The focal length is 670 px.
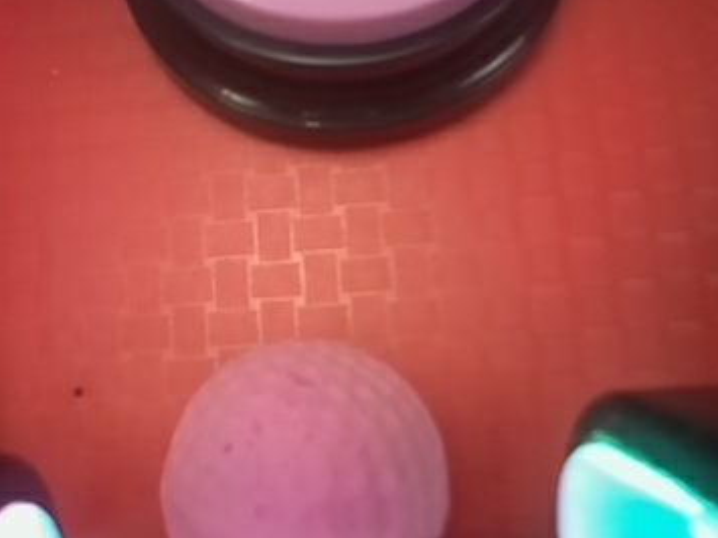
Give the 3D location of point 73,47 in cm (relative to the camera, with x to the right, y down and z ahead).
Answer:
(-5.9, -4.6, 13.4)

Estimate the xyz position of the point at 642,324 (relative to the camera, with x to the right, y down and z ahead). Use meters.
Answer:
(0.052, 0.010, 0.124)

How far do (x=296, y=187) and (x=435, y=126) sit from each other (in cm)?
3.0

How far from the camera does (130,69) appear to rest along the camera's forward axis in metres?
0.133

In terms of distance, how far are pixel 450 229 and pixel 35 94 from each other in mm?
89

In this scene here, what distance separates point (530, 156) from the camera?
0.425 feet

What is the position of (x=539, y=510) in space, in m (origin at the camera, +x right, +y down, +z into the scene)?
(0.032, 0.043, 0.119)

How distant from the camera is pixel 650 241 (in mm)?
127

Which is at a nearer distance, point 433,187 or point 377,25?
point 377,25

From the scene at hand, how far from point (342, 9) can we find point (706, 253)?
8.2cm

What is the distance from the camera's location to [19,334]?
12.4cm

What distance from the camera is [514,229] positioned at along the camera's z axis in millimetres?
127

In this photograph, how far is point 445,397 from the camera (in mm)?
122

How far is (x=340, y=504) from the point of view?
8.5cm

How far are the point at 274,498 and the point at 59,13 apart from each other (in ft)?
0.362

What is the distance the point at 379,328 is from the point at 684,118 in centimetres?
7.3

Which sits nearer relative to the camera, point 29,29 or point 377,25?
point 377,25

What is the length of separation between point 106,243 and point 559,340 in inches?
3.45

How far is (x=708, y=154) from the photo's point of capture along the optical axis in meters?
0.130

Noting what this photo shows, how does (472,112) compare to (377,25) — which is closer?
(377,25)

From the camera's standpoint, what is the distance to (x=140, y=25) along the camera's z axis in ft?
0.404
